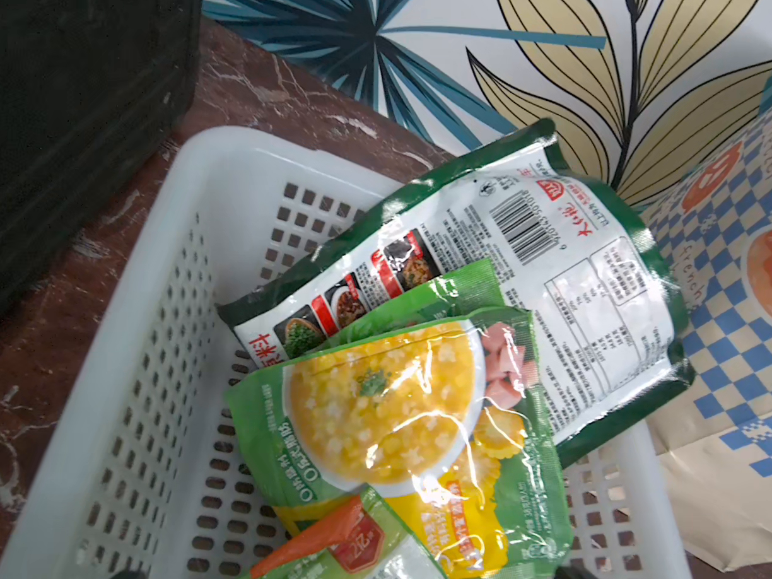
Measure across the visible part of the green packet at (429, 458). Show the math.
True span ≈ 14.6 cm
Edges: (261, 492), (551, 435)
Span in pixels = √((551 − 261)² + (492 − 435)²) = 296 px
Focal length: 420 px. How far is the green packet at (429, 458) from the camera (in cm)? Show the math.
Depth = focal length × true span ÷ span in pixels = 420 × 14.6 ÷ 296 = 20.7 cm
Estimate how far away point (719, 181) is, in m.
0.284
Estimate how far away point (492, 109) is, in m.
0.472
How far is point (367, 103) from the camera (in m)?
0.489
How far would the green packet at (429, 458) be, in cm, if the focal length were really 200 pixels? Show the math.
Depth = focal length × true span ÷ span in pixels = 200 × 14.6 ÷ 296 = 9.9 cm
